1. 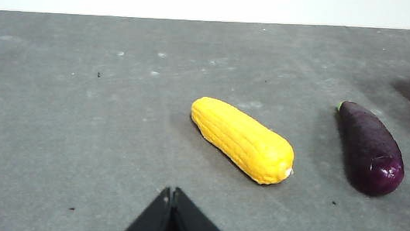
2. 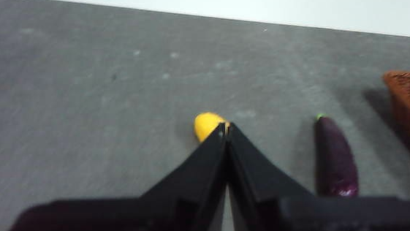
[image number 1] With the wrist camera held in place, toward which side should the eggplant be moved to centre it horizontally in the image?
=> Left.
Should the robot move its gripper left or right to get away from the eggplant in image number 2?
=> Left.
